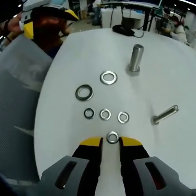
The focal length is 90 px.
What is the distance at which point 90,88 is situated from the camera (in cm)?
16.5

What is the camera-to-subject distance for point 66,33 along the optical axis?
0.69 metres

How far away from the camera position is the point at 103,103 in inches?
5.91

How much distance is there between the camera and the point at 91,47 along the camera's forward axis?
0.24m

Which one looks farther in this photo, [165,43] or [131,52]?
[165,43]

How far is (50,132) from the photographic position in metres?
0.13

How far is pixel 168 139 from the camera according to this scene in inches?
4.00

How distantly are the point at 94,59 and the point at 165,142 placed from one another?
242 millimetres

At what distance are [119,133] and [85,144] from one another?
6.1 centimetres

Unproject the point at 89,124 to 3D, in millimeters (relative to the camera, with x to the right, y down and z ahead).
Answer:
(-15, 43, 135)

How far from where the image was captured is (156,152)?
0.316ft

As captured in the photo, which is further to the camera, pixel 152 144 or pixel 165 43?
pixel 165 43

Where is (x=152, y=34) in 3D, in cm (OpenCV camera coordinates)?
(27.8, -34.7, 30.4)

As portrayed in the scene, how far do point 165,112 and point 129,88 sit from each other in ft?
0.28

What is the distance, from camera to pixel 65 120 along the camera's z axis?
14.3 centimetres

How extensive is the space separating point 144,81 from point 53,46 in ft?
2.35

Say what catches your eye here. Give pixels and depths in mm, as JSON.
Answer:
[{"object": "large bolt", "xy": [135, 57], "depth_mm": 136}, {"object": "small bolt", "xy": [164, 114], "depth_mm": 89}]
